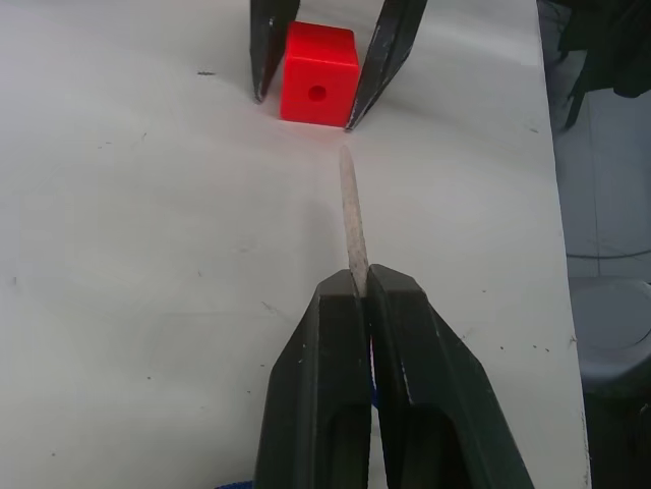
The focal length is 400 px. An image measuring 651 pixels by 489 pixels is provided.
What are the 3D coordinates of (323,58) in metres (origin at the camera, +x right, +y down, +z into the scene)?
(-0.001, -0.068, 0.149)

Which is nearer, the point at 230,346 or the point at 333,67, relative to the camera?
the point at 230,346

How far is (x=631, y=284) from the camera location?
302 mm

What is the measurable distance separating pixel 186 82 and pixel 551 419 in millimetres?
184

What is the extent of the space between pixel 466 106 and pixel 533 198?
6.0 centimetres

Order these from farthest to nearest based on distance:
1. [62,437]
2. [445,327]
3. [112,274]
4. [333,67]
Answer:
[333,67]
[112,274]
[62,437]
[445,327]

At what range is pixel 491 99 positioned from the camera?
20.7cm

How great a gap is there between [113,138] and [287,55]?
0.072 meters

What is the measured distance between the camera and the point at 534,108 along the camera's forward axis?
0.208m

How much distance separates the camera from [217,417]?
10.4cm

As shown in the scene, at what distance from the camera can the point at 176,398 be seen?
10.5cm

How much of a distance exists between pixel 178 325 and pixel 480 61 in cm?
21.6

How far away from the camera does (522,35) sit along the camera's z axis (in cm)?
25.6

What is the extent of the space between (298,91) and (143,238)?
0.264ft

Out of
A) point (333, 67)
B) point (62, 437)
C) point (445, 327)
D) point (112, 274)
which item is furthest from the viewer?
point (333, 67)

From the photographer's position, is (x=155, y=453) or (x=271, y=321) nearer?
(x=155, y=453)

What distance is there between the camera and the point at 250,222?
0.138 m

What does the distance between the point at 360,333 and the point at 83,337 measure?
0.084m

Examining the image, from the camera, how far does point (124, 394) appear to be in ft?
0.338

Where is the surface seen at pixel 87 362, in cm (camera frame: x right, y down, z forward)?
(-6.3, 3.2, 10.6)

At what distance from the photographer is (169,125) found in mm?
158

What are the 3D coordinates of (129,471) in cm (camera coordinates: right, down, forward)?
(-4.7, 5.4, 9.4)
